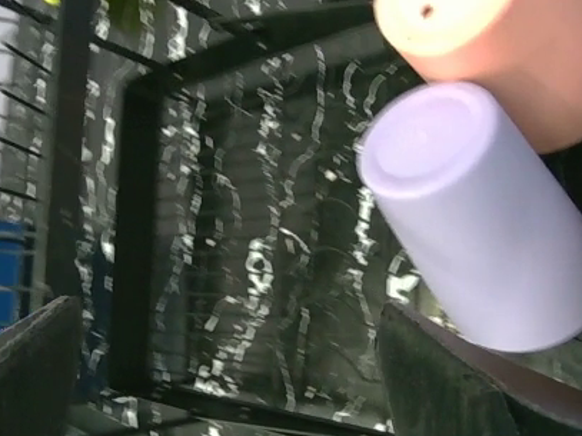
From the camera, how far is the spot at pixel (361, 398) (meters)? 0.400 meters
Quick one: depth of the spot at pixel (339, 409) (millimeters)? 409 millimeters
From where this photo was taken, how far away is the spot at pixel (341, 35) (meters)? 0.447 meters
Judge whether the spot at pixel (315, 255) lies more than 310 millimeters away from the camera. yep
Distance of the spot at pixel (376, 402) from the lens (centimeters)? 39.3 centimeters
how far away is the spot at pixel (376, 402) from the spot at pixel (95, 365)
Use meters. 0.345 meters
